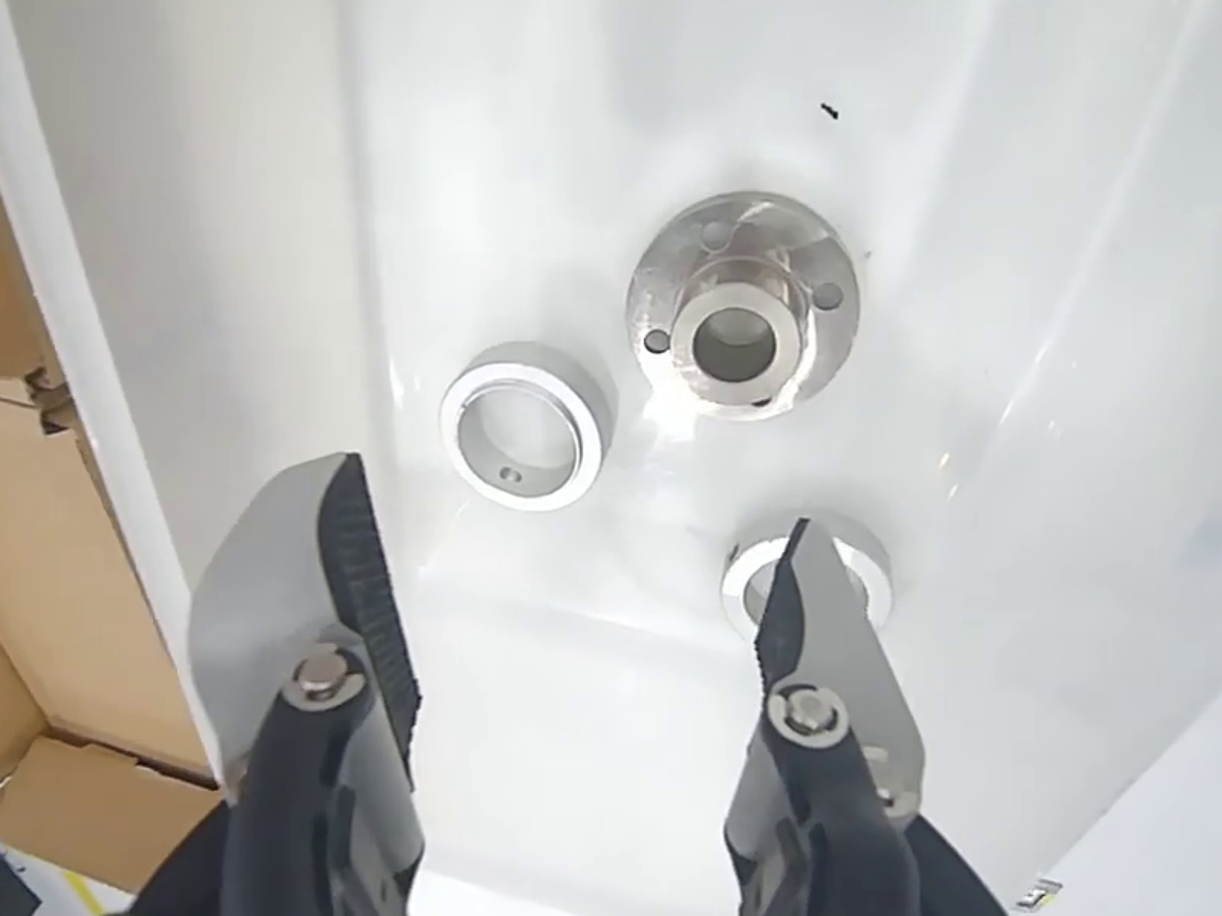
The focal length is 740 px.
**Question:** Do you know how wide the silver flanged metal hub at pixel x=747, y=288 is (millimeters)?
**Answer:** 54mm

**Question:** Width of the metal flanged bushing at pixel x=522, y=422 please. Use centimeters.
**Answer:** 5.0cm

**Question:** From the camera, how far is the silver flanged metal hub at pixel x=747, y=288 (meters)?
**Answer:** 0.158m

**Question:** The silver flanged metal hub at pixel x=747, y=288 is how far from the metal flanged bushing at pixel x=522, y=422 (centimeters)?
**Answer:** 8.6cm

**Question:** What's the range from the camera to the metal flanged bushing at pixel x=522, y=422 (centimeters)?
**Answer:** 22.2cm

